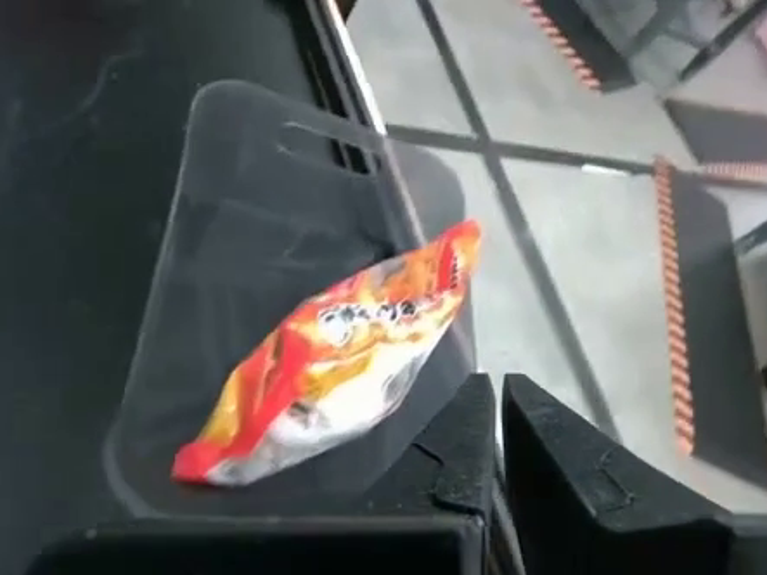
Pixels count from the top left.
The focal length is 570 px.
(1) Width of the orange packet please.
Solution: About 5.7 centimeters
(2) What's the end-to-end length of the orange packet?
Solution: About 16.6 centimeters
